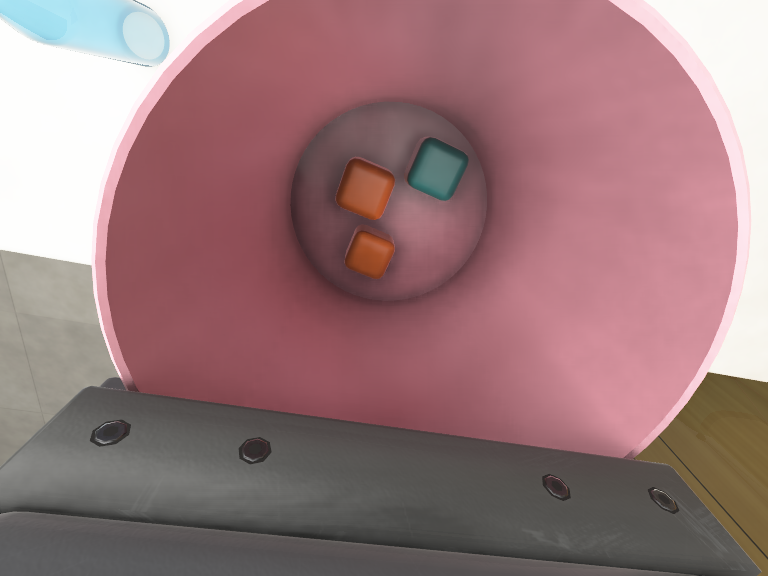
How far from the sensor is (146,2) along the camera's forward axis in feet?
1.399

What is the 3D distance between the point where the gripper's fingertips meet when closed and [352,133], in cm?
7.9

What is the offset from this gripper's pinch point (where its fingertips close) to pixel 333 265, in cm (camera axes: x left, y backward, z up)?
(2.3, -3.1, 2.0)

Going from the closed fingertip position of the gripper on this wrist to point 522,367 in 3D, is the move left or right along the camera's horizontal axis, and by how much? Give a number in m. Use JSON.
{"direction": "right", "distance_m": 0.047}

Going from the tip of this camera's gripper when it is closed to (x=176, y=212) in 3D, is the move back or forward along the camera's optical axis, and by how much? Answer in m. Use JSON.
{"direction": "back", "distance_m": 0.081}

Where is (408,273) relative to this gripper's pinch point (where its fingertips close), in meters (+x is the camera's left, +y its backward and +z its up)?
(-0.016, -0.035, 0.016)

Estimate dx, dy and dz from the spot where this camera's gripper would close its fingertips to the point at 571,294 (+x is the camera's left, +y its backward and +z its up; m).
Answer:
(-0.059, 0.046, 0.007)

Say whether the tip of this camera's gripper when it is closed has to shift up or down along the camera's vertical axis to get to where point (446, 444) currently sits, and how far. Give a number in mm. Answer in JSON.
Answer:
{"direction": "down", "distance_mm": 19}

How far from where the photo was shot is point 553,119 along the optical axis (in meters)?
0.087

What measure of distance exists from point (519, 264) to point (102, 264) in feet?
0.419

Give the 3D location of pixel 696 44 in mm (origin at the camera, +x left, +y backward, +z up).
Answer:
(-406, -462, 317)

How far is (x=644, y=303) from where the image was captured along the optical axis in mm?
81

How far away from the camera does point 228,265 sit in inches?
4.07

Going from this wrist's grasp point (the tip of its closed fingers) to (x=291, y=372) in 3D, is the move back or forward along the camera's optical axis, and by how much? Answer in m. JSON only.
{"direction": "back", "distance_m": 0.038}

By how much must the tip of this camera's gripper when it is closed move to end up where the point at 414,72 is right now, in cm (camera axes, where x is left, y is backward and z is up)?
(-1.2, 5.1, 7.0)

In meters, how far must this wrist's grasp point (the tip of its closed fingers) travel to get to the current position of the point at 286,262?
0.044

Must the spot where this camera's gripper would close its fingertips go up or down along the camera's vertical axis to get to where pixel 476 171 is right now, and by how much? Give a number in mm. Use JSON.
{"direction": "up", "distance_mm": 64}

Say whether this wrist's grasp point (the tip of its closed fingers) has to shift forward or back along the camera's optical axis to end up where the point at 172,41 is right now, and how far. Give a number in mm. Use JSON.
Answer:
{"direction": "forward", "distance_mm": 292}

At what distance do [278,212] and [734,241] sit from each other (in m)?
0.141

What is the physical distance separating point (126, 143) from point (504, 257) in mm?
135
